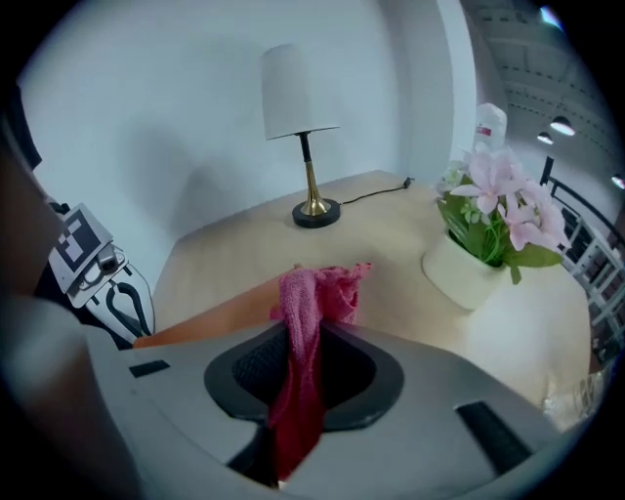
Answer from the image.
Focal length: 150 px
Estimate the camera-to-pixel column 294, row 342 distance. 8.6cm
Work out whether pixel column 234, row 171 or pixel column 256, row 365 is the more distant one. pixel column 234, row 171
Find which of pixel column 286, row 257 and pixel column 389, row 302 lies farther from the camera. pixel column 286, row 257
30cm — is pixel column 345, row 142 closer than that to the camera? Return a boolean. false
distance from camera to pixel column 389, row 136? 60.5cm
